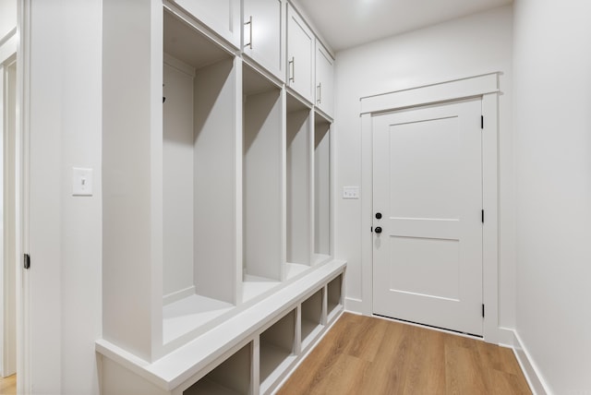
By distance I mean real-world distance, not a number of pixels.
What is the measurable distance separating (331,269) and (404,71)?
1.95m

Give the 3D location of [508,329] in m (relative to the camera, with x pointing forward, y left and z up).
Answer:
(2.13, -1.67, -1.04)

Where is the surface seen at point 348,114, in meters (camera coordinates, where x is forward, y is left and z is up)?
(2.78, -0.55, 0.85)

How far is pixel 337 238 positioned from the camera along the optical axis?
2822 millimetres

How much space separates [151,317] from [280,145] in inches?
50.5

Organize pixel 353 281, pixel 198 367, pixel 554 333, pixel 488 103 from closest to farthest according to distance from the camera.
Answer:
1. pixel 198 367
2. pixel 554 333
3. pixel 488 103
4. pixel 353 281

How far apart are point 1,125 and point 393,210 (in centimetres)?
294

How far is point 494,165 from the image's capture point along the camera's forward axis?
218 centimetres

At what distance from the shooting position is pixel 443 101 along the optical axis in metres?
2.37

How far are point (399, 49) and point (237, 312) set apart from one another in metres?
2.63

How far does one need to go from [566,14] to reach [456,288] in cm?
196

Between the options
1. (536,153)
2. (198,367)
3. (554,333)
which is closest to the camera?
(198,367)

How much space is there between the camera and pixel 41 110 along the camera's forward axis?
3.60 feet

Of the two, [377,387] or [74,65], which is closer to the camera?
[74,65]

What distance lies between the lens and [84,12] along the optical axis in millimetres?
1205

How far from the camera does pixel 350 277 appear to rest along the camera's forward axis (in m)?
2.76

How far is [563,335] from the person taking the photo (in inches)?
50.3

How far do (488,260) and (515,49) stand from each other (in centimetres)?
165

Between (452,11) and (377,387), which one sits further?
(452,11)

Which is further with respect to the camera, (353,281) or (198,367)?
(353,281)

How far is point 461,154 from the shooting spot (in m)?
2.30

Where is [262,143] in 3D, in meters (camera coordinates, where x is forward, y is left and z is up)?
(2.01, 0.24, 0.40)

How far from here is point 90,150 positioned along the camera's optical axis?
1.23 metres
